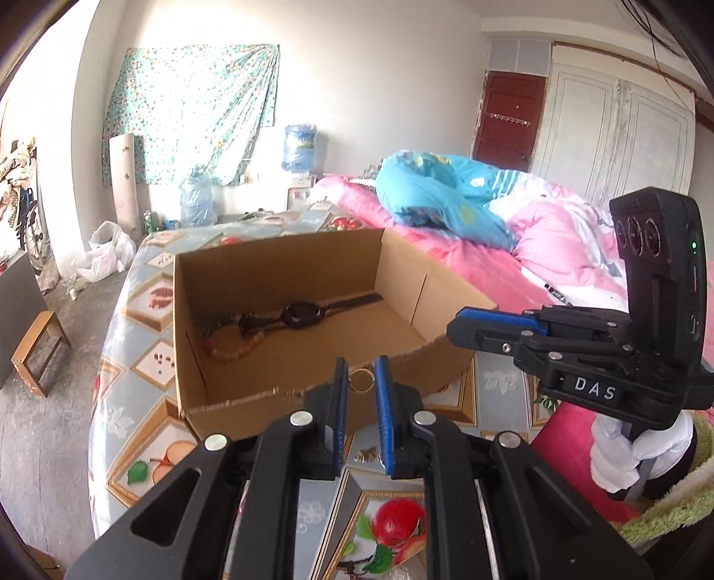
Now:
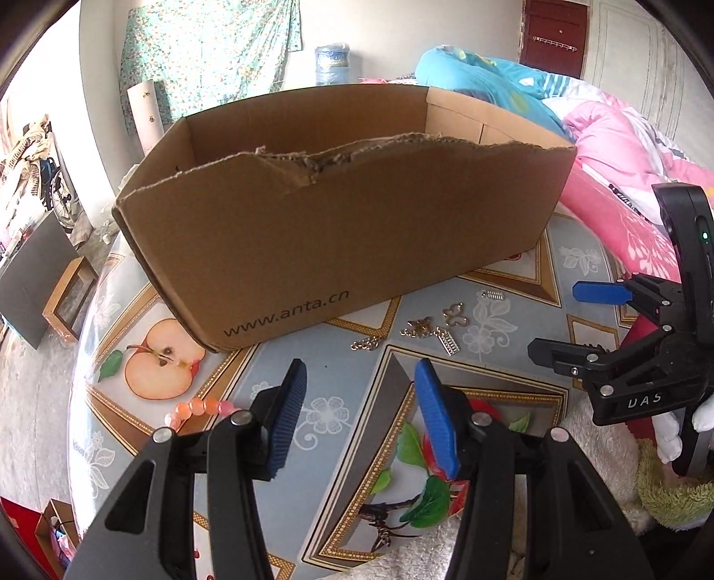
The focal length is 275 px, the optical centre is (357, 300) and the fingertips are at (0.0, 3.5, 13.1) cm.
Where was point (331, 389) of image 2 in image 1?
[312, 497]
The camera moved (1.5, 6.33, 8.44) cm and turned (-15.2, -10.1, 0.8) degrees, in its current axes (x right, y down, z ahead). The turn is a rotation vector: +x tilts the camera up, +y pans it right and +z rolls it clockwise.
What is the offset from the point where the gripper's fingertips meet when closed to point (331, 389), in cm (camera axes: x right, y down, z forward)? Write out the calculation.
Same point in image 1: (312, 497)
Lens distortion: too large to triangulate
Estimated depth ≈ 14.5 cm
Right of the camera ≈ -1.4 cm
Down from the camera ≈ 4.9 cm
From the fingertips = (right, down, depth) − fingertips = (-1.4, 4.9, 14.5) − (0.0, 3.5, 13.1) = (-1.4, 1.4, 1.4) cm
If I closed now, would that point be between the fingertips? maybe
